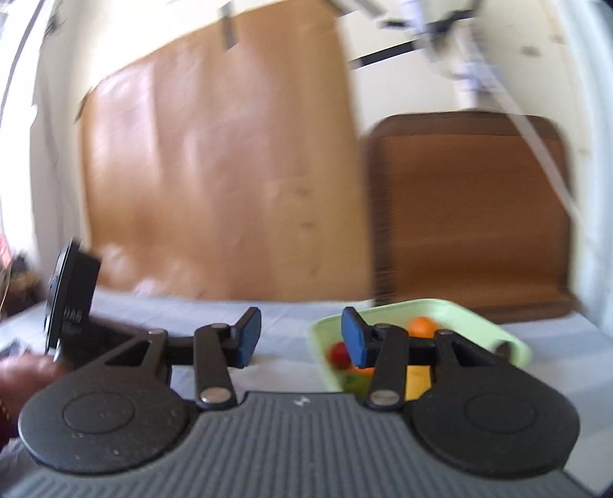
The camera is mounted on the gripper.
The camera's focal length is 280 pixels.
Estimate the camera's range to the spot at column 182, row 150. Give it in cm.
52.8 cm
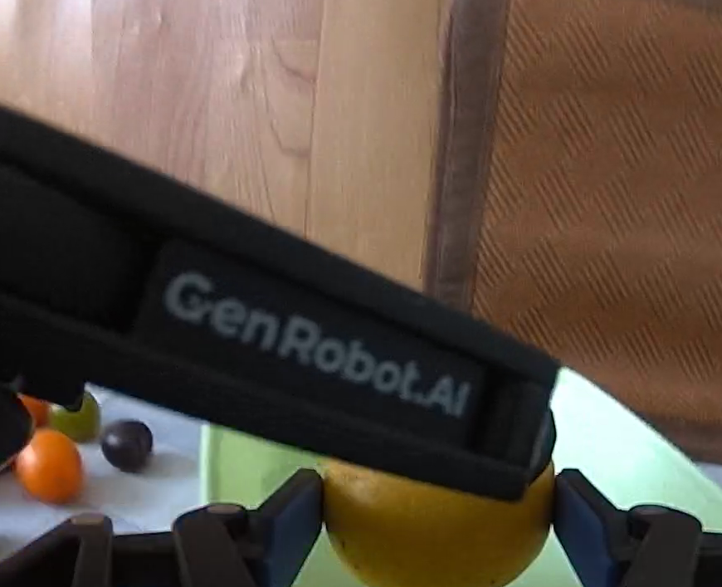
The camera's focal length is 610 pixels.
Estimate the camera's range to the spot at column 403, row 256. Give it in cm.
44.0 cm
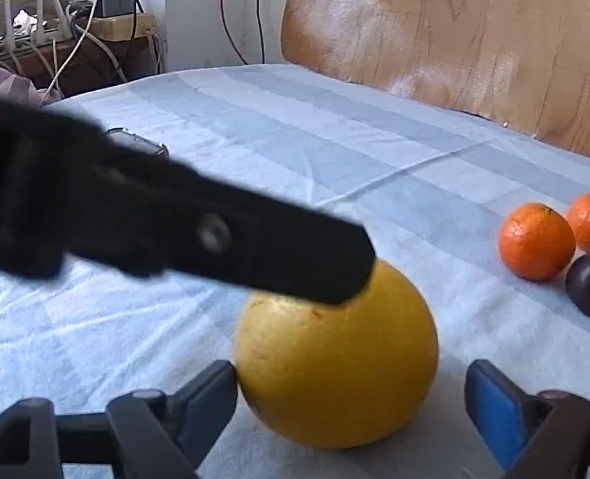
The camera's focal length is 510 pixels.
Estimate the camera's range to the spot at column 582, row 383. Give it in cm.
17.4 cm
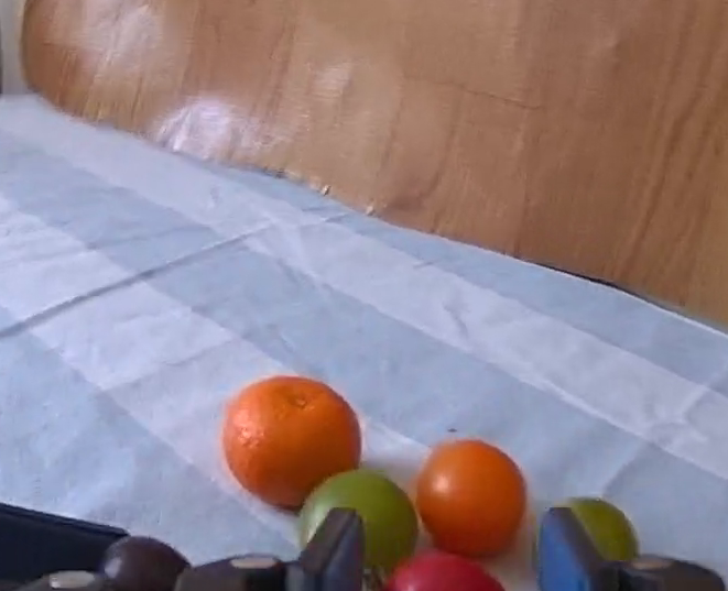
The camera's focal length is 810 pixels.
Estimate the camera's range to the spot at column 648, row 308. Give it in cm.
37.7 cm
